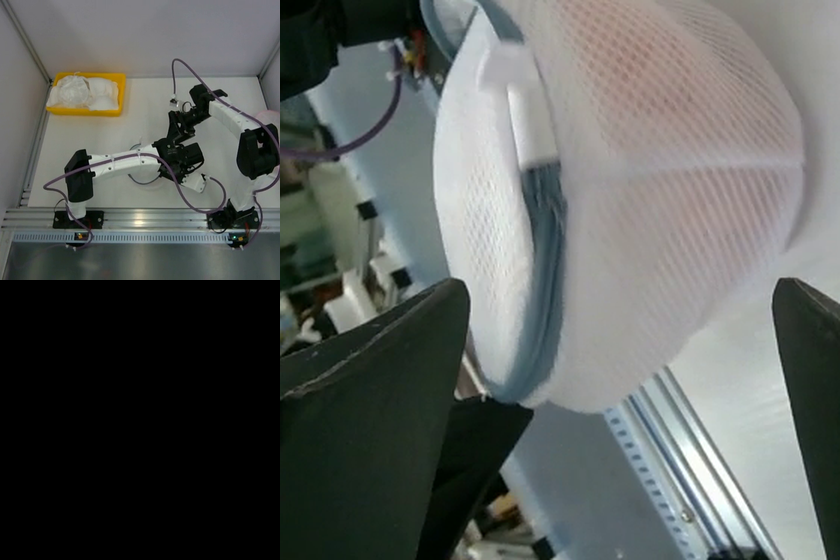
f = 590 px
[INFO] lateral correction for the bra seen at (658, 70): right 11 millimeters
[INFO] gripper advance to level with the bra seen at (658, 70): 67 millimeters
